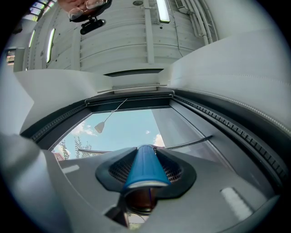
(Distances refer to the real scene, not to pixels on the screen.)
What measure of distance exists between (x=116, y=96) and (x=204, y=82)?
51.4cm

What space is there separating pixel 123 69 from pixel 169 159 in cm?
138.6

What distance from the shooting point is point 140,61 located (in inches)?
47.30

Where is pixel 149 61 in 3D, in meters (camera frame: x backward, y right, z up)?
(-1.075, 0.035, 0.939)

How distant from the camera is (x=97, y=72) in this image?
3.384 ft

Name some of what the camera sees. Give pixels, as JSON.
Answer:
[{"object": "blade", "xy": [188, 143]}, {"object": "blue handle", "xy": [144, 168]}]

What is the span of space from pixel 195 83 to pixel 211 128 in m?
0.254

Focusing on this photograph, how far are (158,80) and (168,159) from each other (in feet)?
3.897

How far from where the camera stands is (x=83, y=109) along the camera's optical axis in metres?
0.396

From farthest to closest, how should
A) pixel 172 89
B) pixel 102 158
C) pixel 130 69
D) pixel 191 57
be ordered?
pixel 130 69 → pixel 172 89 → pixel 191 57 → pixel 102 158

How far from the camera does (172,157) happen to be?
0.070m

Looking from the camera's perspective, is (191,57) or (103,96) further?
(103,96)

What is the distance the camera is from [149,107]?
1.662ft

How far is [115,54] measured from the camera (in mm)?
1092

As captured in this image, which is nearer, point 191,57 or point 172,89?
point 191,57

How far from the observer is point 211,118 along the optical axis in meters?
0.169

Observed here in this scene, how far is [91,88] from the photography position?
524 millimetres

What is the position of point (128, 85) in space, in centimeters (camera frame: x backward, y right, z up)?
(-106.6, -31.2, 46.5)
